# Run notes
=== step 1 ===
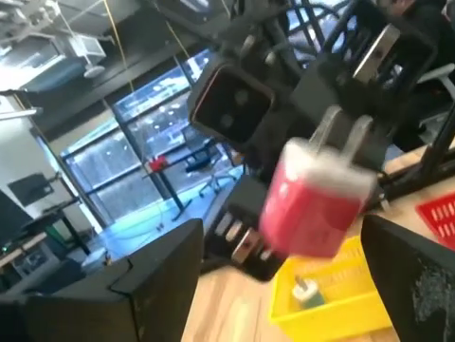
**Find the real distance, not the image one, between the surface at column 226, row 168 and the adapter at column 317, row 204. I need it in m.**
4.6

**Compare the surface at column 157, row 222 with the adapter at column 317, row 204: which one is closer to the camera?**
adapter at column 317, row 204

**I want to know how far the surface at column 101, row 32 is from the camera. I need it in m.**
4.4

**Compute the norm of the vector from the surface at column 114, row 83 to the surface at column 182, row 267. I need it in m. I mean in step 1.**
4.9

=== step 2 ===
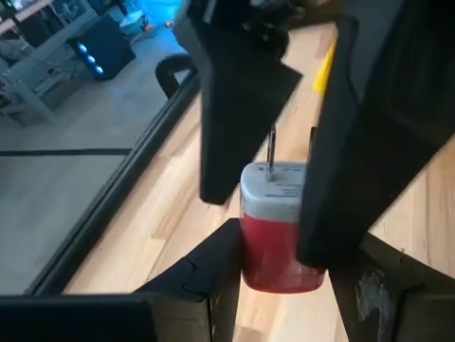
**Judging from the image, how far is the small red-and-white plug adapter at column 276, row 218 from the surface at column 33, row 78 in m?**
3.8

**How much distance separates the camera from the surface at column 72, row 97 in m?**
3.4

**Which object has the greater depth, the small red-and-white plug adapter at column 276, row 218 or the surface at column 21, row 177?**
surface at column 21, row 177

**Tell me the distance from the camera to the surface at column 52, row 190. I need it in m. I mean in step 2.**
2.2

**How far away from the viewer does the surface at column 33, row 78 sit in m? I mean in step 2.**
3.2

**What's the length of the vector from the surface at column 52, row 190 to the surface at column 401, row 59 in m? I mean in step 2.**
2.5

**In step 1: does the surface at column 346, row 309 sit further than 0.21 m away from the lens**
yes

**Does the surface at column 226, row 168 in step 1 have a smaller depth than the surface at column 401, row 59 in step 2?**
no

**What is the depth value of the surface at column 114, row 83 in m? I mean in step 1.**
4.5

